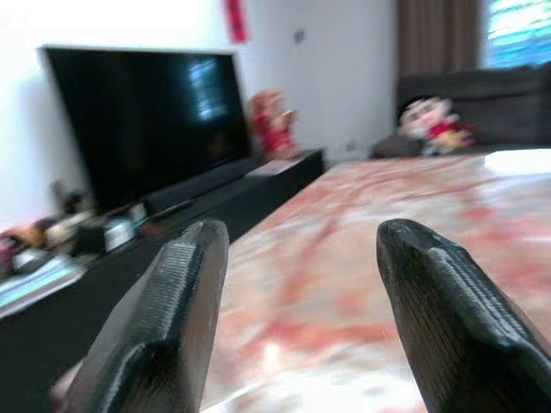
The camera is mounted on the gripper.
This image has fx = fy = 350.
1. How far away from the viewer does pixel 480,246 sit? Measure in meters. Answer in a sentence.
Looking through the camera, pixel 480,246 is about 0.407 meters away.
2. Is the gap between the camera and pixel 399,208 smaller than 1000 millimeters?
yes
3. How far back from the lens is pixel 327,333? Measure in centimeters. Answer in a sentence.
Looking through the camera, pixel 327,333 is about 30.6 centimeters away.
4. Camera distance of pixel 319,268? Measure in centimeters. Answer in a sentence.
Measured from the camera, pixel 319,268 is 41.9 centimeters away.
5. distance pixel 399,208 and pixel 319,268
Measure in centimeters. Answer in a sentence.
The 3D distance between pixel 399,208 and pixel 319,268 comes to 21.3 centimeters.
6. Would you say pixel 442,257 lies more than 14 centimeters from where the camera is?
no
